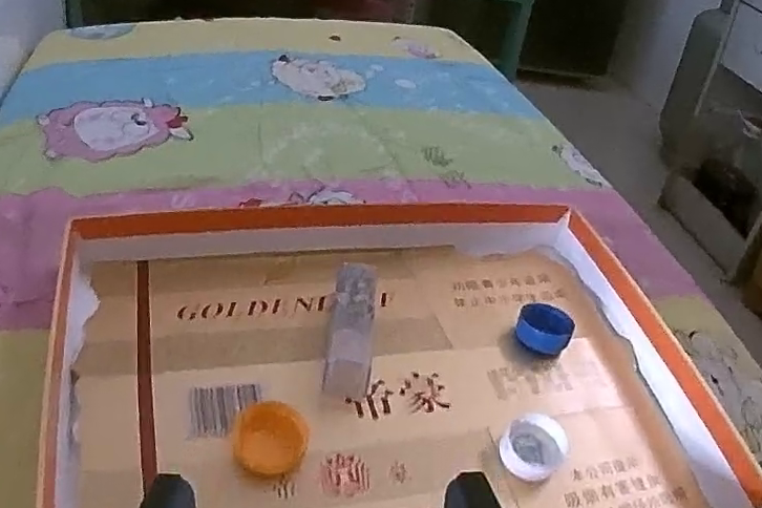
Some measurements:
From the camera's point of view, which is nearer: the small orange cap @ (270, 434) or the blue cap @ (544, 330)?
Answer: The small orange cap is closer.
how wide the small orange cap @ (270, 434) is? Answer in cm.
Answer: I'd put it at 3 centimeters.
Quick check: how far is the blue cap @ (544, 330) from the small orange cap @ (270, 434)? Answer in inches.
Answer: Somewhere around 6 inches.
